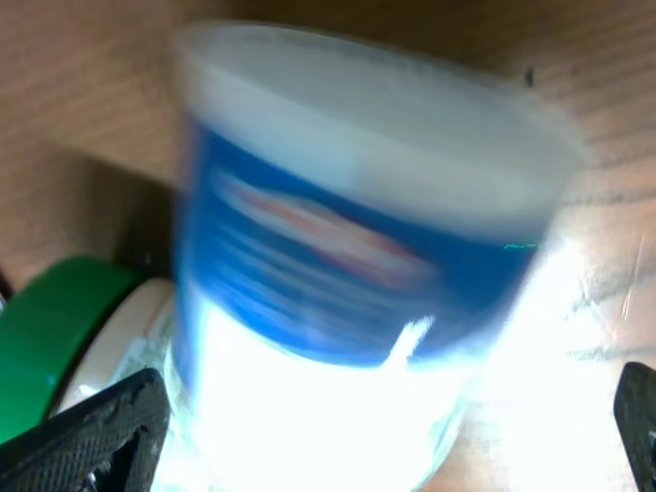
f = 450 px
Turned upside down by a half turn, would the image show the ribbed green lid at <52, 319> in its left half?
No
If a scanner read the photo column by column starting from the left, which would it reach first: the ribbed green lid at <52, 319> or the blue label at <323, 284>?
The ribbed green lid
